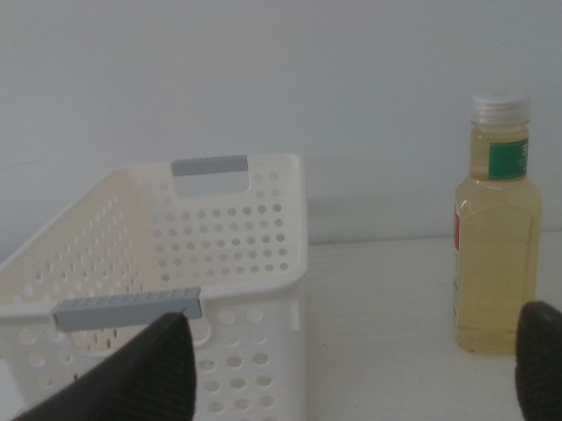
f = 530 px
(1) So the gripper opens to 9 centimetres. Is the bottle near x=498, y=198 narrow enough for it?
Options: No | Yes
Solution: Yes
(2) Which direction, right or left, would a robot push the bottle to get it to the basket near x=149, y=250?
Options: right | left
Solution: left
